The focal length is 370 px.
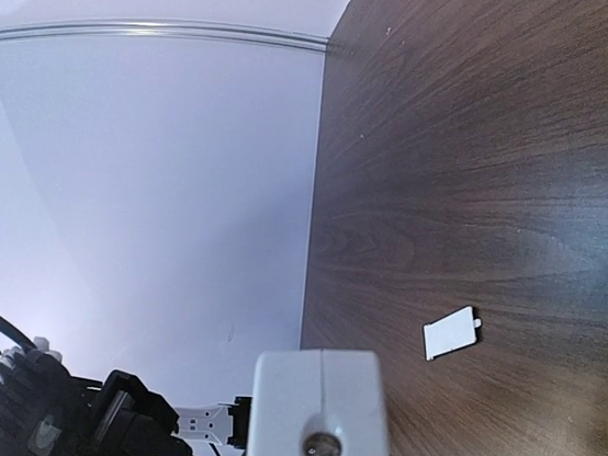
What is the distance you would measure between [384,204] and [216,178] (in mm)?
473

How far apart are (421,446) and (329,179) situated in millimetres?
461

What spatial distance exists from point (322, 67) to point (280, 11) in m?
0.16

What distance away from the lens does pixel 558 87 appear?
15.3 centimetres

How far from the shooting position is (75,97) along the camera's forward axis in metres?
0.71

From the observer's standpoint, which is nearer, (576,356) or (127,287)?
(576,356)

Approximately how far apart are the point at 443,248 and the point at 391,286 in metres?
0.10

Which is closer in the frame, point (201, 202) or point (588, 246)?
point (588, 246)

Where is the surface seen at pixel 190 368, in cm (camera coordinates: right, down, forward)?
(-24.8, 30.5, 74.5)

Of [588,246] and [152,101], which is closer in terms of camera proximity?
[588,246]

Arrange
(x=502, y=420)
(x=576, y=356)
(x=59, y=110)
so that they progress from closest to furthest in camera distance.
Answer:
(x=576, y=356), (x=502, y=420), (x=59, y=110)

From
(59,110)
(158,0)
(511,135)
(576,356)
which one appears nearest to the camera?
(576,356)

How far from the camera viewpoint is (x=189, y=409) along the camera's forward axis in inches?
19.89

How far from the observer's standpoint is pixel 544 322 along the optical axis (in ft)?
0.51

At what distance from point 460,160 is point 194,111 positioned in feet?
2.14

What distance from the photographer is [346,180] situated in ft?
1.72

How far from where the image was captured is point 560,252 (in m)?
0.15

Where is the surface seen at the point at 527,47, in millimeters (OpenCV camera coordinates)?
(130, -107, 174)

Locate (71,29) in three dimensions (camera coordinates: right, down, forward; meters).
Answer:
(-0.564, -0.488, 0.695)

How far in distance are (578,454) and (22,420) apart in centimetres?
20.8

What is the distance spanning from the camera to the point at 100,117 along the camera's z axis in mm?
722

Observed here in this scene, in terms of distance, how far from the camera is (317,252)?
0.65m

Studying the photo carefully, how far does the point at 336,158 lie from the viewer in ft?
1.93
